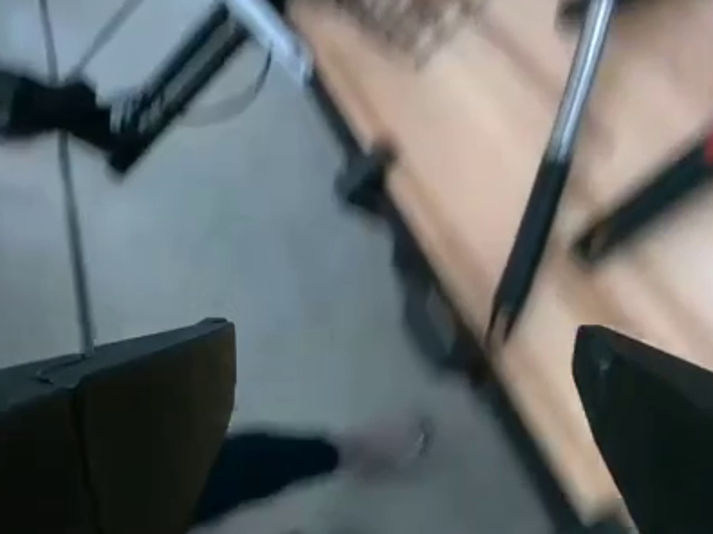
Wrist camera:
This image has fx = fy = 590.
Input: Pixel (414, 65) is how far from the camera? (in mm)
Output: 491 mm
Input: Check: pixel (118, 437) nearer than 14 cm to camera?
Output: yes
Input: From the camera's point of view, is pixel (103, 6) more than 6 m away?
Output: no
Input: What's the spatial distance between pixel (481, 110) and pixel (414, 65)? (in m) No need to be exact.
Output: 0.09 m
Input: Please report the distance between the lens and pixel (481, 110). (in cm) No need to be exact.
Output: 44 cm
